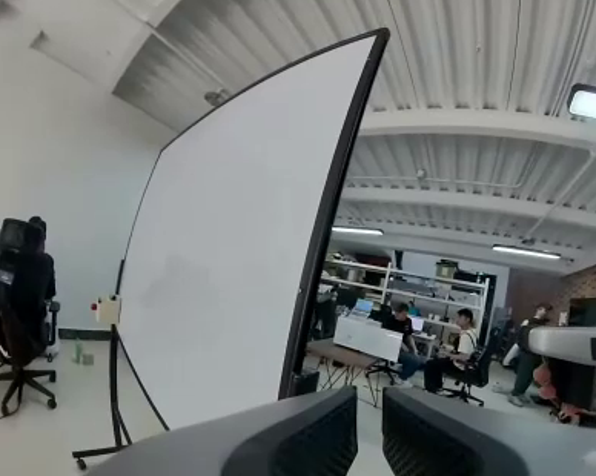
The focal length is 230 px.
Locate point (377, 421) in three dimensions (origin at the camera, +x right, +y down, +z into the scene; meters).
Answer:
(0.674, 1.789, 1.723)

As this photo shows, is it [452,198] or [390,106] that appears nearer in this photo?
[390,106]

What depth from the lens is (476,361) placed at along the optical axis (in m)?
1.948

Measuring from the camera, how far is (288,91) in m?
0.463

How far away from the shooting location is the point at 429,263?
12.240 ft

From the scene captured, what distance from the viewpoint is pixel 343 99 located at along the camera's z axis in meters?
0.336

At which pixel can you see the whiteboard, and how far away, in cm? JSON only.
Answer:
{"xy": [245, 261], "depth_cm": 35.7}

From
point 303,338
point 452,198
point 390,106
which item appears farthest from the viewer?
point 452,198

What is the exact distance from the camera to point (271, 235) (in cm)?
33.2

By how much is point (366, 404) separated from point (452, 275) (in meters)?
2.697

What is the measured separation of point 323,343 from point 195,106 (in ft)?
9.686

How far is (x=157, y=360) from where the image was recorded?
1.687ft

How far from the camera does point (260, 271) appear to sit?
1.070ft

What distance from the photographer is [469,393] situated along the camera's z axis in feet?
6.628

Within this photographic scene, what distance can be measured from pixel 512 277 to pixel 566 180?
2097 millimetres

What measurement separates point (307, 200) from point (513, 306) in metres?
4.328

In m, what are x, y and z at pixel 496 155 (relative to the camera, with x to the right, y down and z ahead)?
(1.897, -0.935, 1.748)

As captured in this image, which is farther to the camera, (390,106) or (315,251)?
(390,106)
